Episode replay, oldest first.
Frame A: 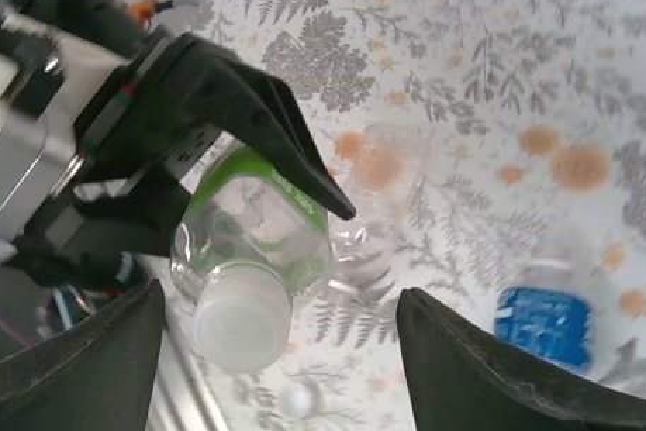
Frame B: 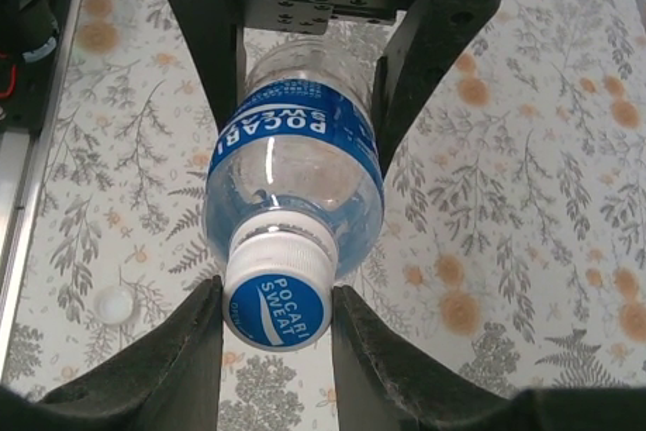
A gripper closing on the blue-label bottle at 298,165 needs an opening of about 0.058 m.
